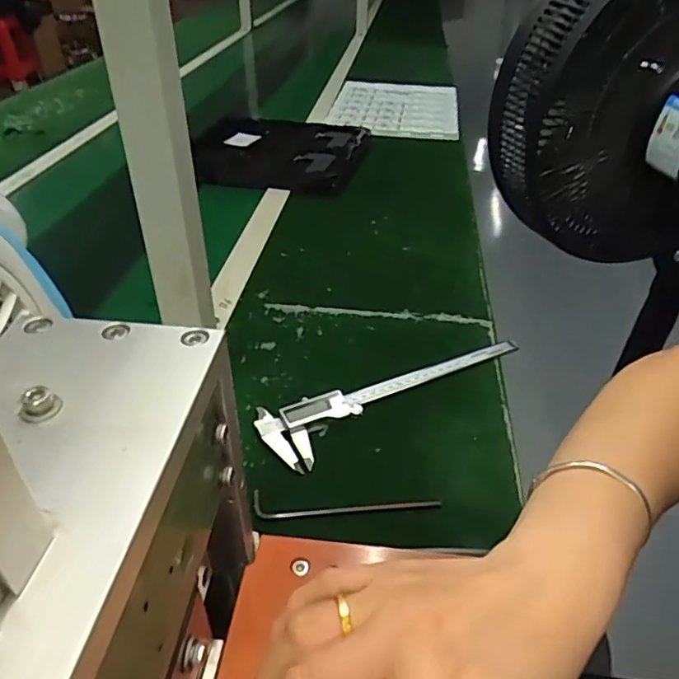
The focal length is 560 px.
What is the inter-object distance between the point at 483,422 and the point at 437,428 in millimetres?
43

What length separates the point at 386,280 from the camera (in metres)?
0.662

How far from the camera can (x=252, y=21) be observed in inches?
86.71

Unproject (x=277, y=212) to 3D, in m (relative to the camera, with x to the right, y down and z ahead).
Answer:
(-0.098, -0.200, 0.877)

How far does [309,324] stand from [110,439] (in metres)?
0.457

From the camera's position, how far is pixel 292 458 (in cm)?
46.3

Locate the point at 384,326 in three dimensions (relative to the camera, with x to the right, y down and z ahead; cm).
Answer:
(5.1, -1.4, 62.8)

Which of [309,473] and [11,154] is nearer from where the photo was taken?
[309,473]

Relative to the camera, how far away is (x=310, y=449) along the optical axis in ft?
1.544

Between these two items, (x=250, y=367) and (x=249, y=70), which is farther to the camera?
(x=249, y=70)

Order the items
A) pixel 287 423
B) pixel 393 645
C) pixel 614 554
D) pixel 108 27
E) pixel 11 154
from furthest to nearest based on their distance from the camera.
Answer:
pixel 11 154
pixel 287 423
pixel 108 27
pixel 614 554
pixel 393 645

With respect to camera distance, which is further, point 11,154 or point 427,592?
point 11,154

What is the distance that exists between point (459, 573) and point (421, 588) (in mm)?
22

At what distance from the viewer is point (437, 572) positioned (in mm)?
232

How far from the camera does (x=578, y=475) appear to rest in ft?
0.916

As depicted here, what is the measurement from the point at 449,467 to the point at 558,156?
355mm

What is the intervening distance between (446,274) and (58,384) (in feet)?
1.905

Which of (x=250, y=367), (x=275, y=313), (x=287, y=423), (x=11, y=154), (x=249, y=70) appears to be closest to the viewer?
(x=287, y=423)

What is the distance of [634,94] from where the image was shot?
1.826 ft

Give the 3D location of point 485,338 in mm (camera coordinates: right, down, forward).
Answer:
(160, -1, 609)

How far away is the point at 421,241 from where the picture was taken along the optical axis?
883mm

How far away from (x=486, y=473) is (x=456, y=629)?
0.272 m

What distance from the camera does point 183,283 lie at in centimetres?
51.7
